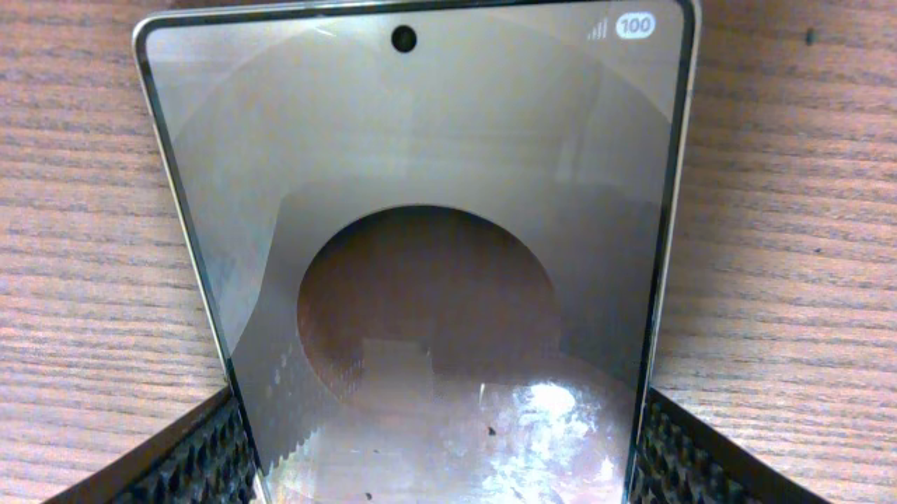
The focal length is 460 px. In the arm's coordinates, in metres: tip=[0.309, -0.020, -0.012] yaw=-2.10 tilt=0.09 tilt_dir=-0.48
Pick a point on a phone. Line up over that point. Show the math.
Phone: pixel (422, 147)
Spot straight below the gripper: (448, 413)
Gap right in the image ≈ -0.005 m
Gap up in the image ≈ 0.055 m
Image right, in the arm's axes = (cos(yaw), sin(yaw)) = (cos(-2.10), sin(-2.10)) = (-0.505, -0.863)
Image up, in the arm's axes = (-sin(yaw), cos(yaw)) = (0.863, -0.505)
Move = gap right * image right + gap up * image up = -0.005 * (-0.505, -0.863) + 0.055 * (0.863, -0.505) = (0.050, -0.023) m
New position = tip + move = (0.309, -0.020) + (0.050, -0.023) = (0.359, -0.043) m
Distance to move = sqrt(0.050^2 + (-0.023)^2) = 0.055 m
Lined up before the move (within 0.02 m)? 0.055 >= 0.02, so no
